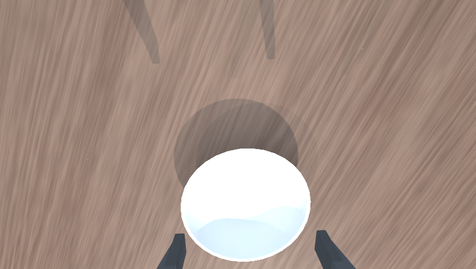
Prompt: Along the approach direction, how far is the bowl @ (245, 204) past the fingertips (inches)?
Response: 3.0

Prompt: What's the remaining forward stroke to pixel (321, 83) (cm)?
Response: 8.4

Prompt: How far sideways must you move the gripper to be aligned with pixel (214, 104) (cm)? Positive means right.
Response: -2.7

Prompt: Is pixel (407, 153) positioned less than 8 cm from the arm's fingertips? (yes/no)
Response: no

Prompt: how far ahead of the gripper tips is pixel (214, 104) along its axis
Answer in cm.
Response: 8.2

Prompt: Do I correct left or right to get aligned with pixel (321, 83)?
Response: right

